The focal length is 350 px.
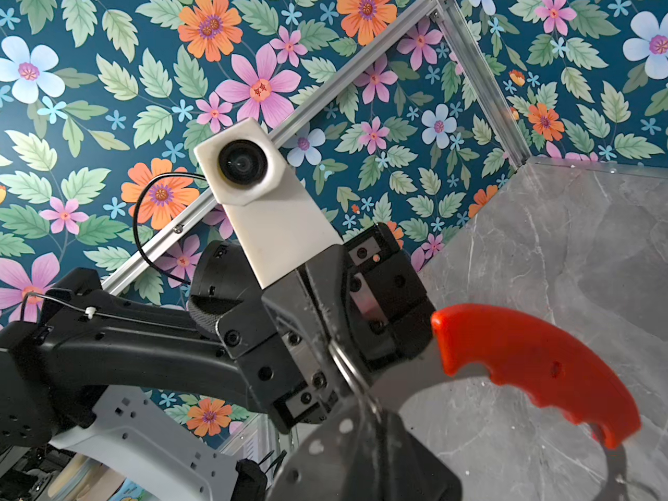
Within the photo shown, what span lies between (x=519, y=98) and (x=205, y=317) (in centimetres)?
71.7

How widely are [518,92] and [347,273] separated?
70.4cm

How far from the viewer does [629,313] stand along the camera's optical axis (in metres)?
0.385

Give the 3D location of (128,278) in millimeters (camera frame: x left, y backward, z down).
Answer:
(358, -683, 43)

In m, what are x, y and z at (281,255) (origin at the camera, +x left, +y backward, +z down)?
(0.025, -0.188, 0.002)

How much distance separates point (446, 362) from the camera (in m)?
0.115

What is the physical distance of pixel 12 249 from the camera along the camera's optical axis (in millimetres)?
662

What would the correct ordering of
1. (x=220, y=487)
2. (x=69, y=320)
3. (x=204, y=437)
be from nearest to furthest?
(x=69, y=320) → (x=220, y=487) → (x=204, y=437)

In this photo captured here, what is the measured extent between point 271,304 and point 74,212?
651 mm

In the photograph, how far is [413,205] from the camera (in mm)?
788

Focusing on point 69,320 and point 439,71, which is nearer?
point 69,320

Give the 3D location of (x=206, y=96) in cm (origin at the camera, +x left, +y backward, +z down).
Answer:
(22.2, -64.9, -26.1)

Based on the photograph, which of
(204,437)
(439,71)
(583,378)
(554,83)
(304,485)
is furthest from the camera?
(204,437)

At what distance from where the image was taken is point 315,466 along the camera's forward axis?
86 mm

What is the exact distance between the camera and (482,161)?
792mm

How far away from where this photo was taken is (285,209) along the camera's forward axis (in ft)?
0.611

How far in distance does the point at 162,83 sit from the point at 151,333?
1.595 ft

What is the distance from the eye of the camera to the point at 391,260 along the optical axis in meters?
0.193

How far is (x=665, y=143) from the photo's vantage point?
46.4 centimetres

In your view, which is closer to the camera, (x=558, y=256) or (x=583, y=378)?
(x=583, y=378)

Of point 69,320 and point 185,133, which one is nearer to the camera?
point 69,320

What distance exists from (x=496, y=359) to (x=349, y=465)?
0.067 meters

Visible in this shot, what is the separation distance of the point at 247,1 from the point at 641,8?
598mm
